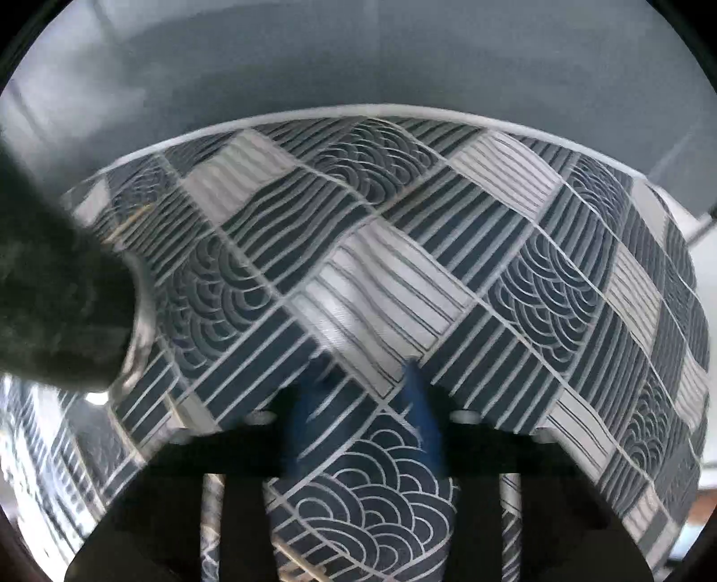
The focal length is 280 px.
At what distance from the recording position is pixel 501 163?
172 millimetres

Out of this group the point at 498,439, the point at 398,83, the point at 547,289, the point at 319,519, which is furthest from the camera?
the point at 398,83

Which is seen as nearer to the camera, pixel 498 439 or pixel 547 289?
pixel 498 439

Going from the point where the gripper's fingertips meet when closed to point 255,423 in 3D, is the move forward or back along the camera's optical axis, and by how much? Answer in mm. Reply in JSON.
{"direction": "back", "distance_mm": 49}

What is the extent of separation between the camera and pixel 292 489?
0.11m

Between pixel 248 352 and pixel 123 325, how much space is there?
8.0cm

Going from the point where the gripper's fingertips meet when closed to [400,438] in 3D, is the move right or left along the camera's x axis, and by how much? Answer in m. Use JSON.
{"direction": "right", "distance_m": 0.019}

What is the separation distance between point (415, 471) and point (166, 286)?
17.9 centimetres

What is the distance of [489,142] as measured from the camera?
178 mm

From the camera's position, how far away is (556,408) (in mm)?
116

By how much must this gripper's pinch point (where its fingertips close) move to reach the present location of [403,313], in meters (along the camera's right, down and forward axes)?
(0.022, -0.029, 0.007)

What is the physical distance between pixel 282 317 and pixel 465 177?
149mm

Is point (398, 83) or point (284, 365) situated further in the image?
point (398, 83)

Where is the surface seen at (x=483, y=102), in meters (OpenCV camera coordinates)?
(0.103, -0.160, 0.166)

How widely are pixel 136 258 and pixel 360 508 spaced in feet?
0.71

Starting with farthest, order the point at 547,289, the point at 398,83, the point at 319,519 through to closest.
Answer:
the point at 398,83 > the point at 547,289 > the point at 319,519

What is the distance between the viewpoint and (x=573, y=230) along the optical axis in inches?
6.00

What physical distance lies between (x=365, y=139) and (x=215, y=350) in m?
0.17

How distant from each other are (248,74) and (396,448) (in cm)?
26.5

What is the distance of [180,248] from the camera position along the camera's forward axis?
0.510ft

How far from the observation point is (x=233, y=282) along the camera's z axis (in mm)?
146

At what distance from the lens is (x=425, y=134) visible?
0.589 ft

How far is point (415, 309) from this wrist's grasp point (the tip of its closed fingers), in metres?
0.04

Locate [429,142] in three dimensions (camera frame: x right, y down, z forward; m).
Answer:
(0.054, -0.116, 0.177)

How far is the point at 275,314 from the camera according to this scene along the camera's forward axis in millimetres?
139

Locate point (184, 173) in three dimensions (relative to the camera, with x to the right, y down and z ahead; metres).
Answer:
(-0.144, -0.104, 0.180)

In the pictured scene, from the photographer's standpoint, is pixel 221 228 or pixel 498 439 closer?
pixel 498 439
